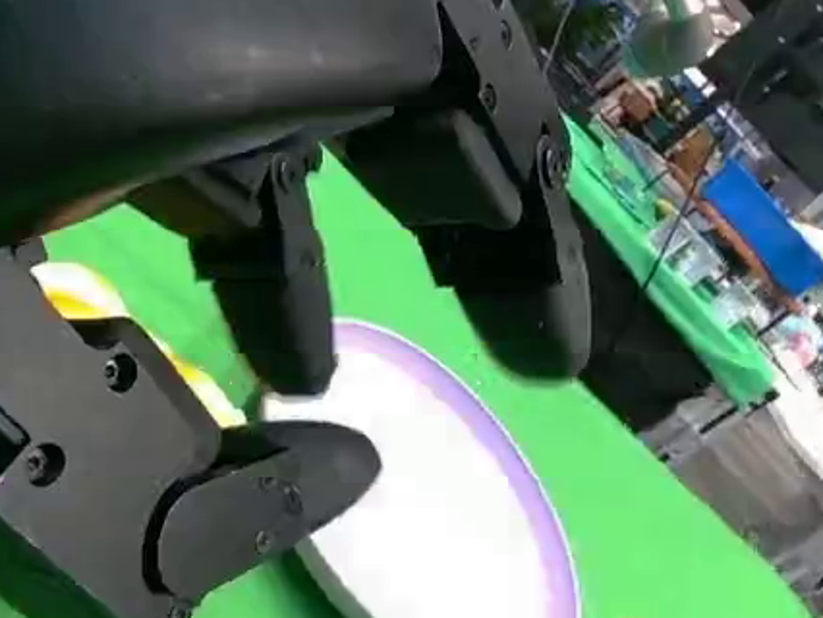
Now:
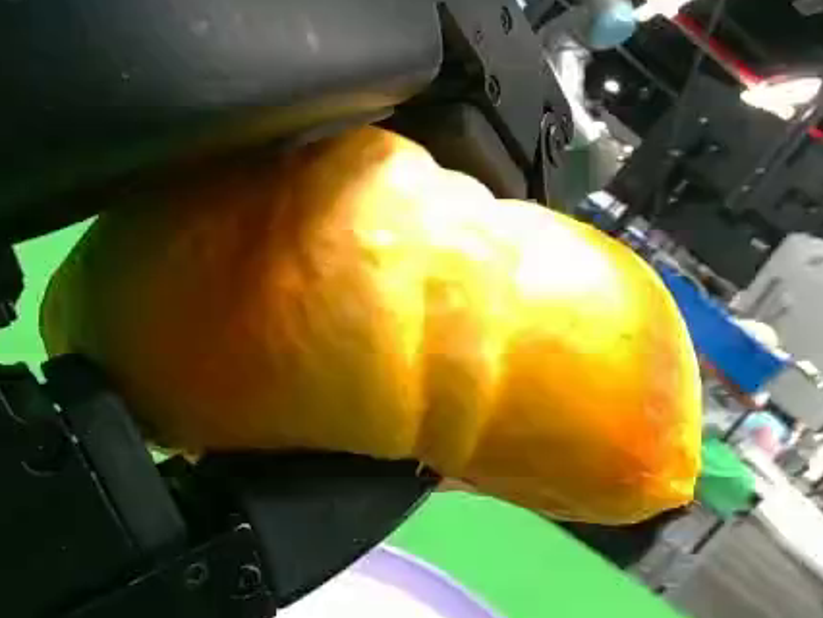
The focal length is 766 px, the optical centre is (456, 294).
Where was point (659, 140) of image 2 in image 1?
[766, 22]
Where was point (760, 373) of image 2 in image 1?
[808, 279]
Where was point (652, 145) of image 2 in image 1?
[758, 27]
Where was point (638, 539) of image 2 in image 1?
[656, 411]
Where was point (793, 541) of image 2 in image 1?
[801, 441]
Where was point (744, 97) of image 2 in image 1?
out of view
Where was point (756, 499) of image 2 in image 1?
[772, 395]
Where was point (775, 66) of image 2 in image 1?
out of view
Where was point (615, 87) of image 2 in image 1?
out of view
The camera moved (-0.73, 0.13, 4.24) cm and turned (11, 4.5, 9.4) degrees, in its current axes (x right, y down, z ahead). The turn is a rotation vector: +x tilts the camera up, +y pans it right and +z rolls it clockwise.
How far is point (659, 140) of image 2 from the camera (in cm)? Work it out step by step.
Same point in image 1: (766, 22)
Lens distortion: small
Corrected for the turn = (766, 22) rotated by (-11, -4.5, -9.4) degrees = (651, 145)
Shift in x = 651 - 659 = -8 px, too small to triangulate
Estimated depth: about 263.7 cm
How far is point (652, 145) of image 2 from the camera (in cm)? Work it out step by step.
Same point in image 1: (758, 27)
Lens distortion: small
Corrected for the turn = (758, 27) rotated by (-11, -4.5, -9.4) degrees = (645, 150)
Shift in x = 645 - 652 = -7 px, too small to triangulate
Estimated depth: about 265.0 cm
